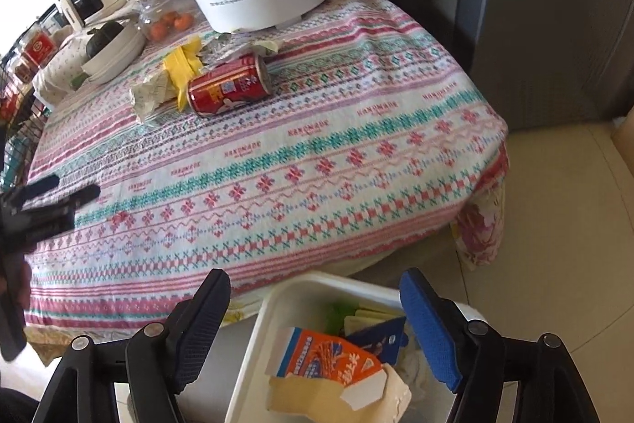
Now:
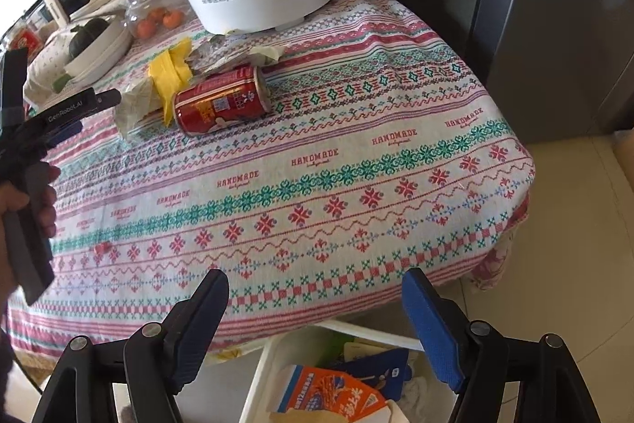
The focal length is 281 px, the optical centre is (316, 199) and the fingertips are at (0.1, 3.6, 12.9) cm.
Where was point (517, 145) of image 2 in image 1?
[487, 110]
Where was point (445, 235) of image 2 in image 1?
[421, 184]
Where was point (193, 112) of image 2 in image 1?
[204, 95]
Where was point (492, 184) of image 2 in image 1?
[464, 142]
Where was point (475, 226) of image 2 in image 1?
[449, 177]
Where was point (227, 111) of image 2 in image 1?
[234, 93]
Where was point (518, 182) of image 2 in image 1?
[487, 139]
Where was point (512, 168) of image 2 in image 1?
[482, 128]
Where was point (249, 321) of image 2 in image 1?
[249, 265]
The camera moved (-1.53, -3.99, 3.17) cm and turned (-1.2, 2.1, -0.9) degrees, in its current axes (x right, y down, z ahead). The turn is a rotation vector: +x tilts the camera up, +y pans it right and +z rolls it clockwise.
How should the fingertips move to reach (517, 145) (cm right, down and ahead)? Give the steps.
Same point in image 1: (487, 110)
Lens distortion: too large to triangulate
Depth ≈ 18.8 cm
Right of the camera ≈ 16.8 cm
Down from the camera ≈ -4.4 cm
From the fingertips = (right, down, depth) - fingertips = (16.8, -4.4, 18.8) - (0.1, 3.6, 12.9) = (16.7, -8.0, 5.9) cm
Between the fingers? no
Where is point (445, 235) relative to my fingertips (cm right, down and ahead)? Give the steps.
Same point in image 1: (421, 184)
Lens distortion: too large to triangulate
Depth ≈ 18.1 cm
Right of the camera ≈ 9.1 cm
Down from the camera ≈ 2.6 cm
From the fingertips = (right, down, depth) - fingertips = (9.1, 2.6, 18.1) - (0.1, 3.6, 12.9) = (9.0, -1.0, 5.2) cm
Between the fingers? no
